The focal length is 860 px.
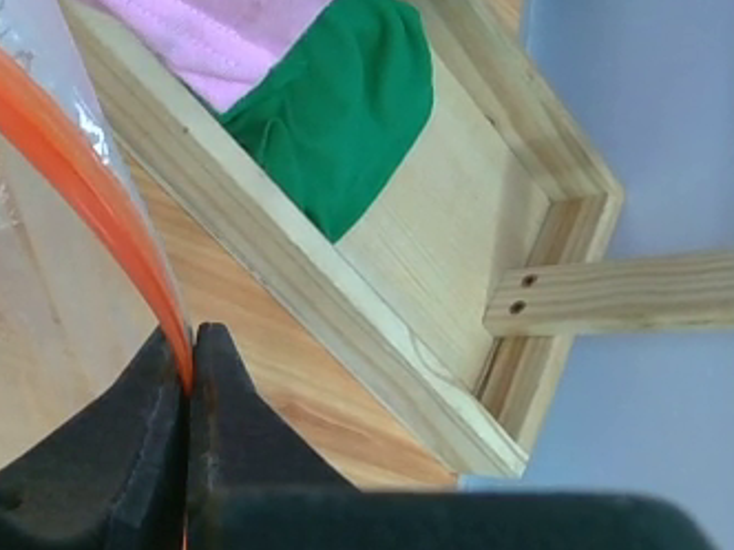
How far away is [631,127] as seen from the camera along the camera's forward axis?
0.662 metres

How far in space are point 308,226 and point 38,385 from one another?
0.495 ft

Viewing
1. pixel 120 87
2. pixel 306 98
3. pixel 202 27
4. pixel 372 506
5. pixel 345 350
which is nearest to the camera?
pixel 372 506

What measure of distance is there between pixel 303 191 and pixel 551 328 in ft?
0.681

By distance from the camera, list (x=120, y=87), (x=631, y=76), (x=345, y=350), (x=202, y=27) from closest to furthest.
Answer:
(x=202, y=27) → (x=120, y=87) → (x=345, y=350) → (x=631, y=76)

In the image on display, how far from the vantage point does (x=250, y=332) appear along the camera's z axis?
1.522 ft

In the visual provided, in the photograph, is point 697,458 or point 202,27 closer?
point 202,27

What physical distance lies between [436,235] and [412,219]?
0.98 inches

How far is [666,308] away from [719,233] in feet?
0.340

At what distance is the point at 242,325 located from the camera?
1.508 ft

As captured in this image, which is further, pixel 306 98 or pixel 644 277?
pixel 644 277

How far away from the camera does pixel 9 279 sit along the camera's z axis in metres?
0.369

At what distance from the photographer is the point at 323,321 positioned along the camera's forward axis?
1.563ft

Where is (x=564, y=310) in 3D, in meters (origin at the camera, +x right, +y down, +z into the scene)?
(0.120, 0.021, 0.561)

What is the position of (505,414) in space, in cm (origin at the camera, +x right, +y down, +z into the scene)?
(8.3, 8.5, 55.3)

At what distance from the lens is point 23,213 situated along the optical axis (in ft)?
1.215

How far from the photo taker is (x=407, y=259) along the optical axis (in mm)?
549

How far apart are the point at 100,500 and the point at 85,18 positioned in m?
0.318

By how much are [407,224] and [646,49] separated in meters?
0.259

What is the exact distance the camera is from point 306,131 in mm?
447

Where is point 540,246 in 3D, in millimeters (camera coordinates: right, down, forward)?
(121, -21, 639)

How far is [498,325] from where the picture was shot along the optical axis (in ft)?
1.946

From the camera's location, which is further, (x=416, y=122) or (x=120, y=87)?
(x=416, y=122)
